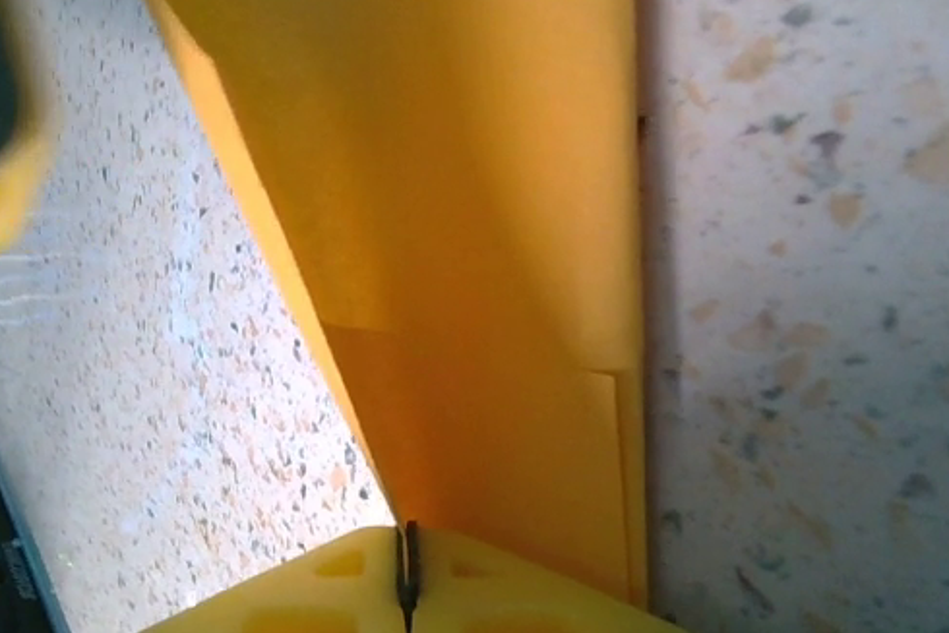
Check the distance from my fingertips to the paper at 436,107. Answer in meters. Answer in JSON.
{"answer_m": 0.06}
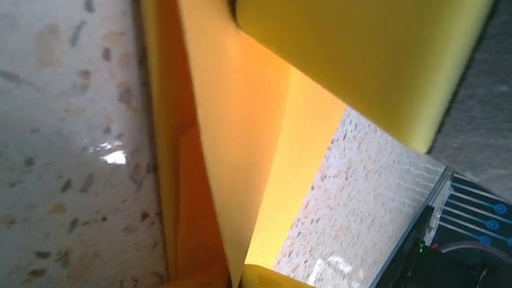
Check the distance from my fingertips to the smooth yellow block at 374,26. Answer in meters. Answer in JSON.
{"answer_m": 0.07}
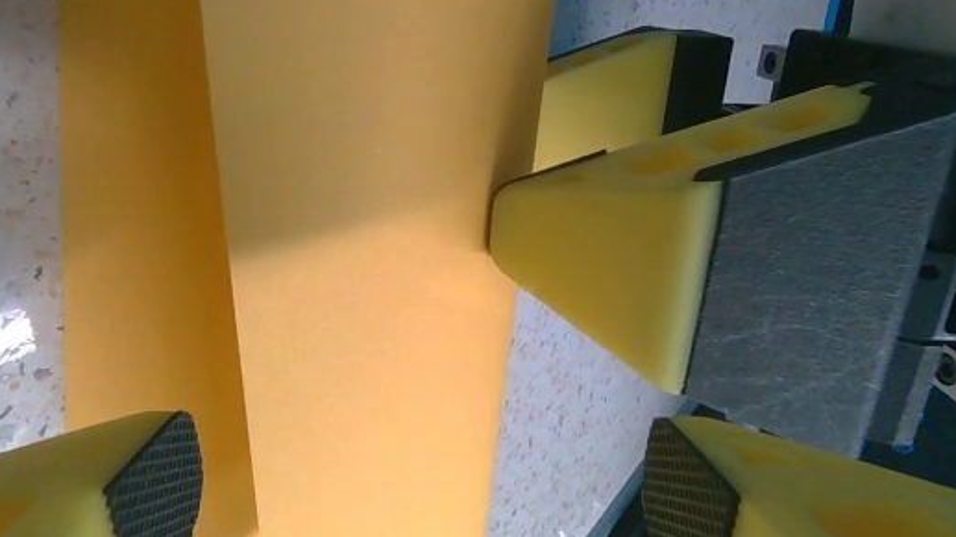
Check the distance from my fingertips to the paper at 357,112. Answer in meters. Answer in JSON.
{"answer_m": 0.05}
